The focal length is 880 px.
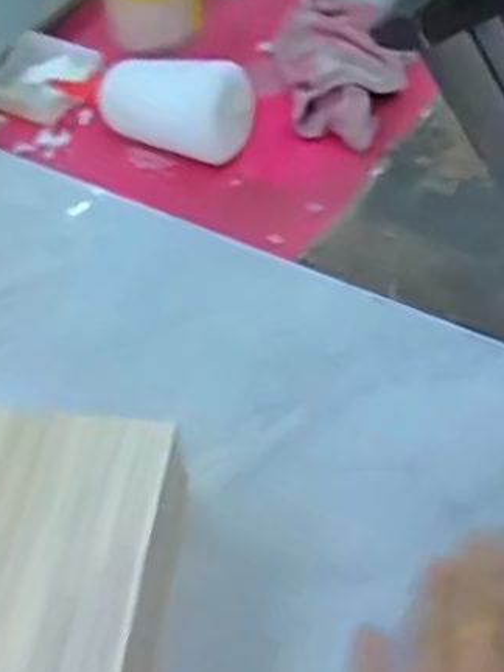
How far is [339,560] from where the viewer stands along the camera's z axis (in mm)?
407

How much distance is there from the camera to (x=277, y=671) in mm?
369

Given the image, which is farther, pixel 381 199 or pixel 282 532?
pixel 381 199

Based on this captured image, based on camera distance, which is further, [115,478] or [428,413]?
[428,413]

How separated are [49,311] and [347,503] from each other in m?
0.207

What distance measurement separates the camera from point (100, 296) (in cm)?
51.9

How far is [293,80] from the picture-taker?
26.44 inches

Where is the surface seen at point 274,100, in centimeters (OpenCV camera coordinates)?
(1.7, -16.9, 65.0)

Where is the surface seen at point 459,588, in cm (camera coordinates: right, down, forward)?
(7.5, 9.1, 31.0)

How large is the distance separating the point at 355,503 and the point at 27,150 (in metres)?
0.368

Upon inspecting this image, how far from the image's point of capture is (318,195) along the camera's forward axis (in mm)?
594

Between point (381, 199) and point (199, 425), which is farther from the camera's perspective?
point (381, 199)

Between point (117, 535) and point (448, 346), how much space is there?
0.229 meters

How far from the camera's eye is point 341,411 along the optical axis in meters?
0.465

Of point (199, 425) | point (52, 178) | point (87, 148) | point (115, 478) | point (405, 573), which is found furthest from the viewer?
point (87, 148)

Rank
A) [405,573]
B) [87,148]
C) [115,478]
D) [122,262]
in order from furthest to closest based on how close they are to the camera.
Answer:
[87,148] > [122,262] > [405,573] > [115,478]

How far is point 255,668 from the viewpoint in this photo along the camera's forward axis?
1.211ft

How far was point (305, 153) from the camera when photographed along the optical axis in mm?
626

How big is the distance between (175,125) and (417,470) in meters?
0.298

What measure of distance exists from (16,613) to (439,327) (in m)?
0.283

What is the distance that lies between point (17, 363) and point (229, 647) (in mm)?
202

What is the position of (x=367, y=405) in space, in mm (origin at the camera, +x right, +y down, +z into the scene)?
(62, 37, 468)

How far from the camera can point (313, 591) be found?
396mm
